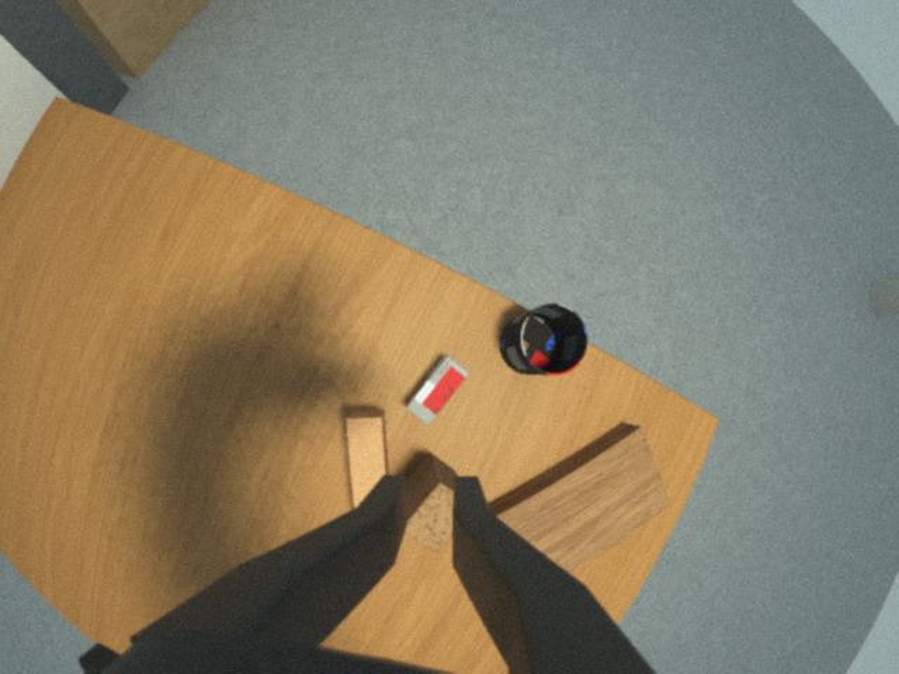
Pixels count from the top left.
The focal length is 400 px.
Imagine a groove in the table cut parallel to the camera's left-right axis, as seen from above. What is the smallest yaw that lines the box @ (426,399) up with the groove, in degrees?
51 deg
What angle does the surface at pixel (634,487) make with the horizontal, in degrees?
0 deg
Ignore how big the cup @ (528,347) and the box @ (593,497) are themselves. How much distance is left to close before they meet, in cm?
9.8 cm
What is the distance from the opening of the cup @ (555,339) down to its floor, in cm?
7.5 cm
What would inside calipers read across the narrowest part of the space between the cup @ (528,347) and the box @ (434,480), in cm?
11.8 cm
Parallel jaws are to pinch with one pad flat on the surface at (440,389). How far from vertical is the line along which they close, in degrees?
0 deg
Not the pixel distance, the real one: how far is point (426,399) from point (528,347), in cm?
12.3 cm
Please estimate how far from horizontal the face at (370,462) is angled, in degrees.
0 deg
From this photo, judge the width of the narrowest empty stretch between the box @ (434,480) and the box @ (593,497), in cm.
3.2 cm
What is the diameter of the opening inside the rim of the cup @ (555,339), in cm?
6.0 cm
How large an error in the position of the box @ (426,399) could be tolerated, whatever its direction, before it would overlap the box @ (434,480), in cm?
3.2 cm
